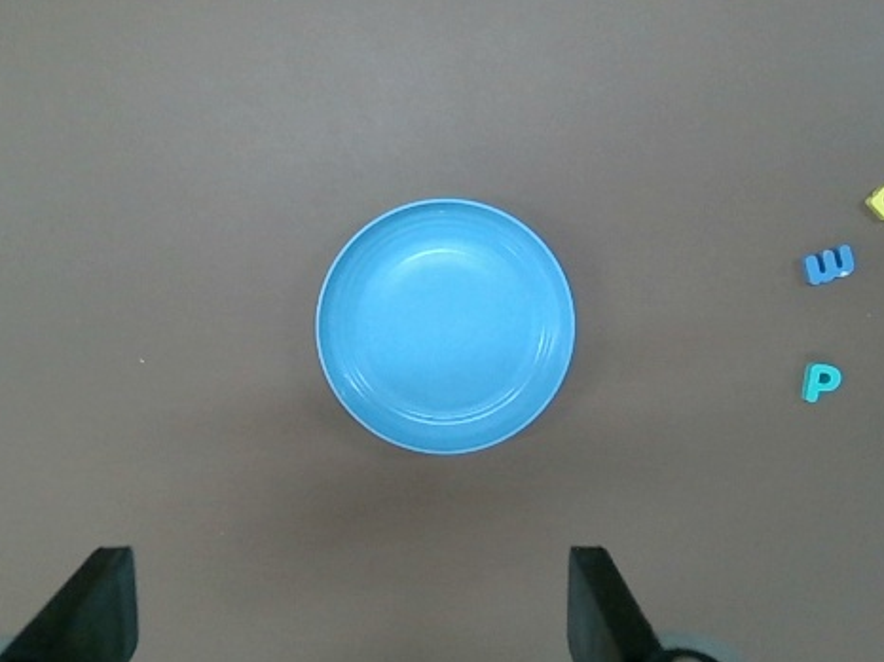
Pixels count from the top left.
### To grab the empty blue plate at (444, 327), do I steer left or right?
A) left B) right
B)

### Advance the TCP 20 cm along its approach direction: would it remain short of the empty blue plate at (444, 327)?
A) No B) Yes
B)

